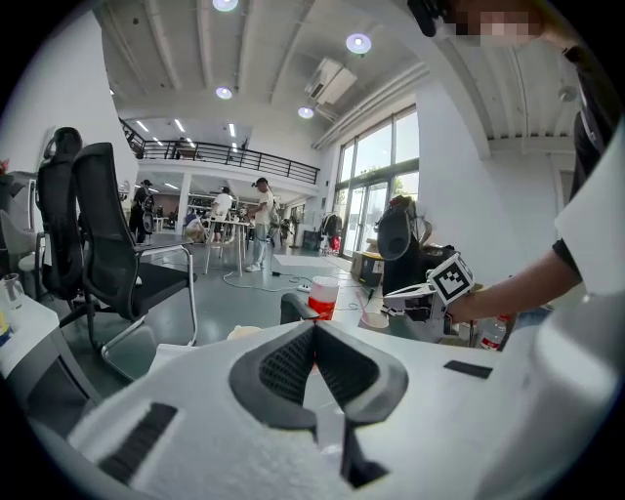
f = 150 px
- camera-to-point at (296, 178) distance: 20 feet
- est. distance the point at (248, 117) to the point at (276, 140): 5 feet
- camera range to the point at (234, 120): 14 feet
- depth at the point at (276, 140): 17 feet
